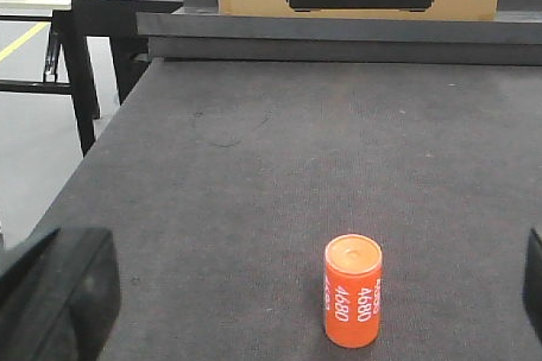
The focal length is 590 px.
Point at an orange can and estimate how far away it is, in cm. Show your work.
Pixel: (351, 255)
Edges: (353, 234), (353, 347)
Apparent size = 347 - 234 = 113 px
Physical size: about 8.8 cm
Depth = focal length * physical size / apparent size = 590 * 8.8 / 113 = 45.9 cm
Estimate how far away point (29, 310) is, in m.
0.084
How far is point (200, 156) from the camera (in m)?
0.727
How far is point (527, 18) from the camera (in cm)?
114.7
